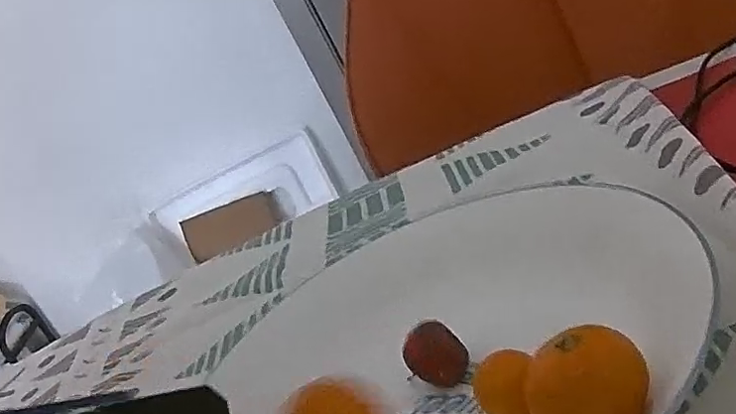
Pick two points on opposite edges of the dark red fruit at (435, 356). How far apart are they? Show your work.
Actual span ≈ 2.8 cm
Edge pixels: (410, 331), (461, 381)
Apparent span = √((461 - 410)² + (381 - 331)²) = 71 px
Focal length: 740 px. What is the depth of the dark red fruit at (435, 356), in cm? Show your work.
Depth = focal length × actual span / apparent span = 740 × 2.8 / 71 = 29.2 cm
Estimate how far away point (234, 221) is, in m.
1.778
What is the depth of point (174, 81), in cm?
166.1
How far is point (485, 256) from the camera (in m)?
0.316
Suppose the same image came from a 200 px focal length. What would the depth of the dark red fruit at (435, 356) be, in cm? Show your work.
Depth = focal length × actual span / apparent span = 200 × 2.8 / 71 = 7.9 cm
